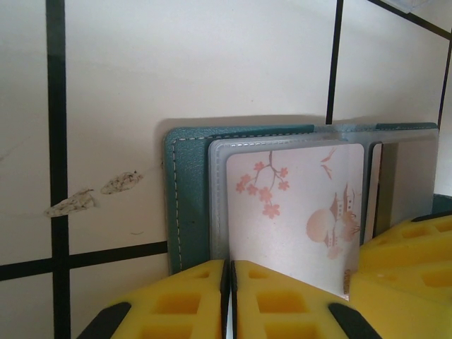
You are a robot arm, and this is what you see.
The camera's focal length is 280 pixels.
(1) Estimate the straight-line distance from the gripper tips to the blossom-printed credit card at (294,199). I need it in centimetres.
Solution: 3.4
